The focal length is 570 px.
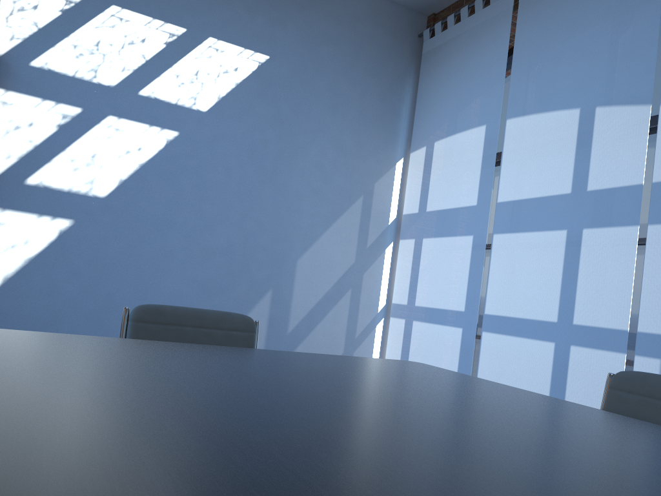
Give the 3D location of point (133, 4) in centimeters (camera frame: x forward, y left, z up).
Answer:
(451, 155, 210)

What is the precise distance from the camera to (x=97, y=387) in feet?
3.47

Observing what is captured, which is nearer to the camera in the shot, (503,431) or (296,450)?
(296,450)

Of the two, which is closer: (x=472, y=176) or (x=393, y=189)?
(x=472, y=176)

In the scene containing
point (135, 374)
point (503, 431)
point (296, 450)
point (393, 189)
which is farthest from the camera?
point (393, 189)

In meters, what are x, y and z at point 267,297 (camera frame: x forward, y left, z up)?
(5.06, 0.56, -0.23)

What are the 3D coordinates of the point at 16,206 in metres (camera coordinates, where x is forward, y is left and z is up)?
(4.16, 2.28, 0.47)

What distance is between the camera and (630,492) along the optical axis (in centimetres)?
81

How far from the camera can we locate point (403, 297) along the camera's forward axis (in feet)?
17.7

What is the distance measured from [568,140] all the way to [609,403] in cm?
250

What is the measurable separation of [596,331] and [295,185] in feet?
9.21

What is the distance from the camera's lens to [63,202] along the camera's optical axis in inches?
169

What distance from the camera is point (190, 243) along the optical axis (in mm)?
4741

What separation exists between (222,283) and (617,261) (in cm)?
301

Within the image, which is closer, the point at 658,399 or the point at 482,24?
the point at 658,399

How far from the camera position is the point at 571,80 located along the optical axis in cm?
396

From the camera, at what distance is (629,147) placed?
3494 mm

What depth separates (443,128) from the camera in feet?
17.0

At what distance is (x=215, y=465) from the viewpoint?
690 mm

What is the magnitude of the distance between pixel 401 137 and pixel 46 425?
5264 millimetres

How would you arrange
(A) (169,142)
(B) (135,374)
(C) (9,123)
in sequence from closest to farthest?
(B) (135,374)
(C) (9,123)
(A) (169,142)

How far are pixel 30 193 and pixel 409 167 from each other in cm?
332

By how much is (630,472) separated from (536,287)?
10.5ft
